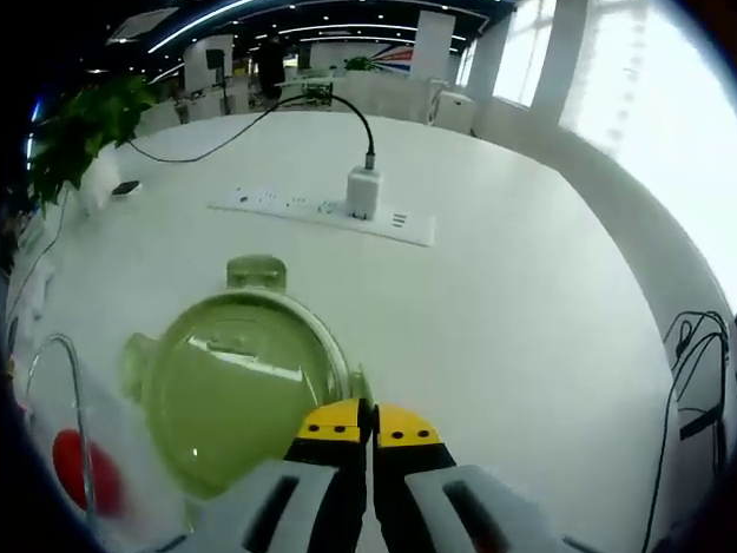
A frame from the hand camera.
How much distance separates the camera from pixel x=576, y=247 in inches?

11.6

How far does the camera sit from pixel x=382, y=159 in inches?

16.0

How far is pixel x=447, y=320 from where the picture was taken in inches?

7.6

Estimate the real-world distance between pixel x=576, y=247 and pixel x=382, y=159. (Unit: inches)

14.2

